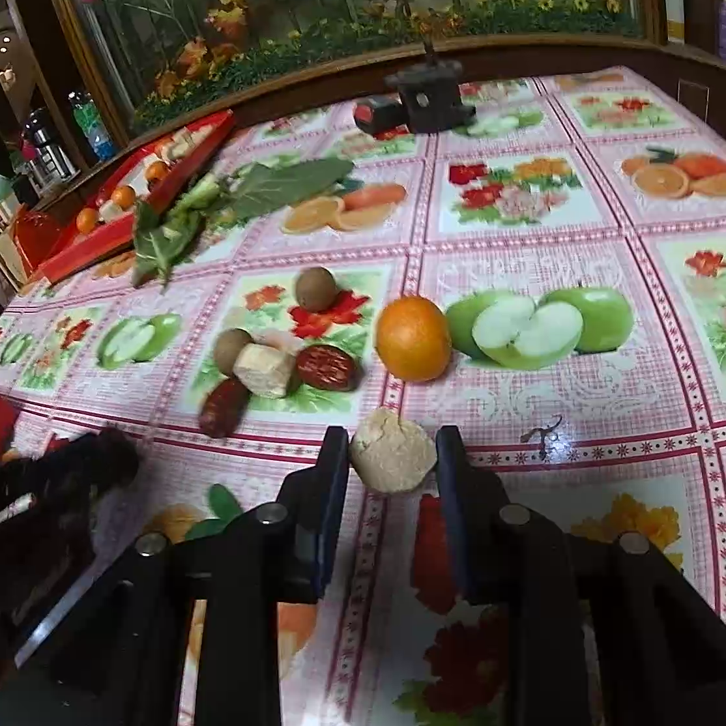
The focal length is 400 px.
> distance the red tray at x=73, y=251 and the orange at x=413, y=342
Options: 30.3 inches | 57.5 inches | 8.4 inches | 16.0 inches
16.0 inches
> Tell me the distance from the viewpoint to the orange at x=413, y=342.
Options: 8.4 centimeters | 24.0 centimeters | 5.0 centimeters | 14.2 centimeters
14.2 centimeters
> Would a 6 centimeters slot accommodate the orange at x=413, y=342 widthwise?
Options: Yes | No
Yes
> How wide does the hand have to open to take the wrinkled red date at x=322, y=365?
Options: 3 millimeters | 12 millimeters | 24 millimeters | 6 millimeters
24 millimeters
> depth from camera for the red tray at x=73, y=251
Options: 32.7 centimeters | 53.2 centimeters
32.7 centimeters
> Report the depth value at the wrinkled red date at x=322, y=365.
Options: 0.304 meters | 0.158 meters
0.158 meters
